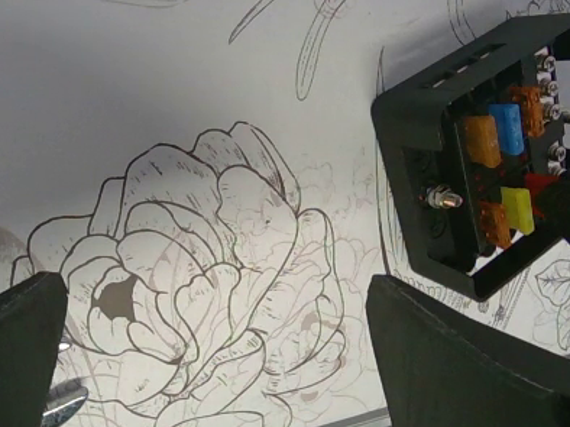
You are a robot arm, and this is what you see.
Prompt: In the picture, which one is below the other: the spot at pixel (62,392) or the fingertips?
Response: In the picture, the spot at pixel (62,392) is below the fingertips.

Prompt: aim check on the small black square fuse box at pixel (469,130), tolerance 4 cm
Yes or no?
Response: No

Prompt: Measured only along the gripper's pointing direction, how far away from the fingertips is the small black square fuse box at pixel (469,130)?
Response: Roughly 0.070 m ahead of the tips.

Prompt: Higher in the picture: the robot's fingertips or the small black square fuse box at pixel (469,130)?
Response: In the picture, the small black square fuse box at pixel (469,130) appears higher than the robot's fingertips.

